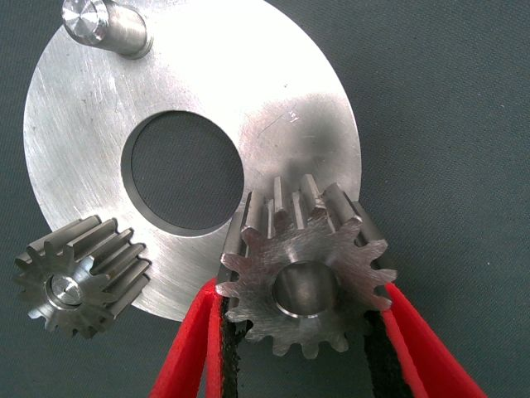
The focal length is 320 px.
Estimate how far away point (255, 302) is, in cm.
7.6
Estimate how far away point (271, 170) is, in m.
0.12
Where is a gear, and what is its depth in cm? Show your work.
Position in the image: (304, 288)
Edges: (244, 211), (356, 328)
Span in the image = sqrt((356 - 244)**2 + (328 - 211)**2) = 162 px
Physical span ~ 3.9 cm
Distance = focal length * physical span / span in the image = 320 * 3.9 / 162 = 7.7 cm
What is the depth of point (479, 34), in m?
0.11
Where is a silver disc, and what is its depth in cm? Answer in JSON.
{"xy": [233, 62], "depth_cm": 11.2}
